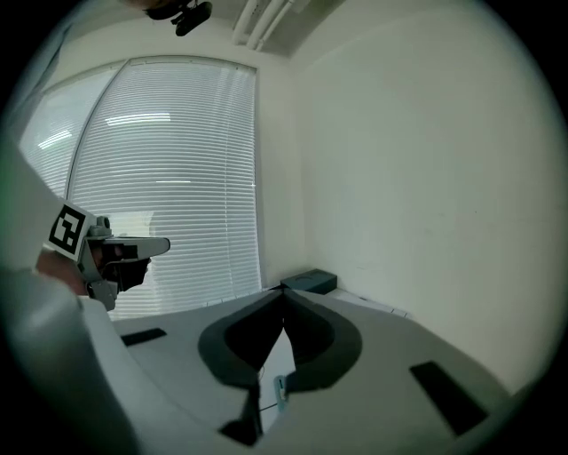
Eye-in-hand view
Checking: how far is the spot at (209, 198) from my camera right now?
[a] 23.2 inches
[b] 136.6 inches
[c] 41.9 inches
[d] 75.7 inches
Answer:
[a]
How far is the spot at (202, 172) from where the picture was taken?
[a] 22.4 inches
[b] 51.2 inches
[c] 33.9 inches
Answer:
[a]
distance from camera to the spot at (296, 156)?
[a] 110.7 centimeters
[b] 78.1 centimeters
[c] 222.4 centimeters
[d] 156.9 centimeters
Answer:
[b]
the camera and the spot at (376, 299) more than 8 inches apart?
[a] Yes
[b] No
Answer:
[a]
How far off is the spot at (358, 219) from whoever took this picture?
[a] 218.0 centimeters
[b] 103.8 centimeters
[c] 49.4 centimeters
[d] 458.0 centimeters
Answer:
[c]
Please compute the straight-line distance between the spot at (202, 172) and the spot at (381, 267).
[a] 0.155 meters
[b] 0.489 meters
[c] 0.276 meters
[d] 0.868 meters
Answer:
[d]
